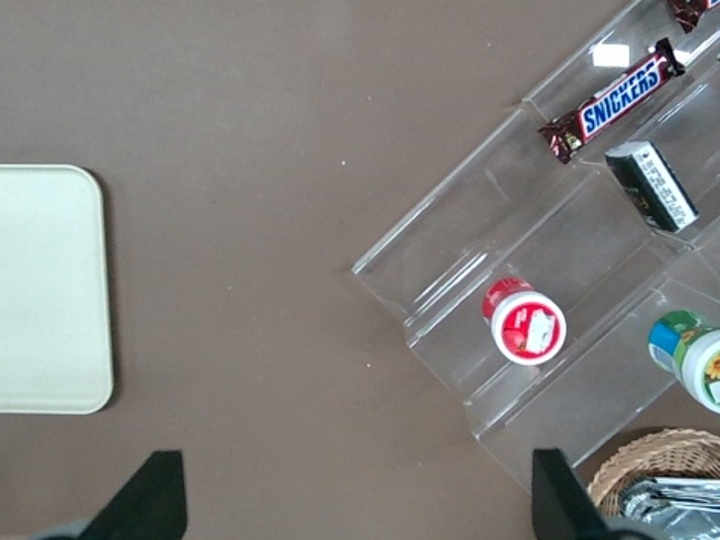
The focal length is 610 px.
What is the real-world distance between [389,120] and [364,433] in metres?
0.32

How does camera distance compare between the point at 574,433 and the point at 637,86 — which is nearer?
the point at 637,86

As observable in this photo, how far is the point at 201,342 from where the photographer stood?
0.64 metres

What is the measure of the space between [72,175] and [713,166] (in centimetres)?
61.6

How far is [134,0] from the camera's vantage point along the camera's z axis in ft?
1.91

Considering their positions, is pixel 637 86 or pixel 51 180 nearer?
pixel 637 86

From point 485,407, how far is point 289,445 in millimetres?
226

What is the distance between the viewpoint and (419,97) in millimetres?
577

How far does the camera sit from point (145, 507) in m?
0.12

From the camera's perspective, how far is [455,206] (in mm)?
589

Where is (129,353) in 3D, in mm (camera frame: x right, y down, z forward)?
(-234, 85, 646)

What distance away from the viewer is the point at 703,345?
0.37 meters

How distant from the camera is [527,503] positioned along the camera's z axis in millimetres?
655

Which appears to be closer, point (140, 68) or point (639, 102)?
point (639, 102)

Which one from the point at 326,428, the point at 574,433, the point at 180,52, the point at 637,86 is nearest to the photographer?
the point at 637,86

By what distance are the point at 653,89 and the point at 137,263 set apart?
50.6 centimetres

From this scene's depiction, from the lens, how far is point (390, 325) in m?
0.62

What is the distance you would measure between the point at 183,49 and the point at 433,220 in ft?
0.95

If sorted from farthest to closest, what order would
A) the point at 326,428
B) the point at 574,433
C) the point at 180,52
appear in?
the point at 326,428
the point at 180,52
the point at 574,433

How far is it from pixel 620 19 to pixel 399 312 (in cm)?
34.7

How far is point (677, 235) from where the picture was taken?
0.51 meters

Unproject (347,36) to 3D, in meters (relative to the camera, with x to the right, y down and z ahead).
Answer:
(-0.012, -0.222, 0.571)

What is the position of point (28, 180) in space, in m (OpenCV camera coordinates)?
(-0.323, -0.089, 0.620)
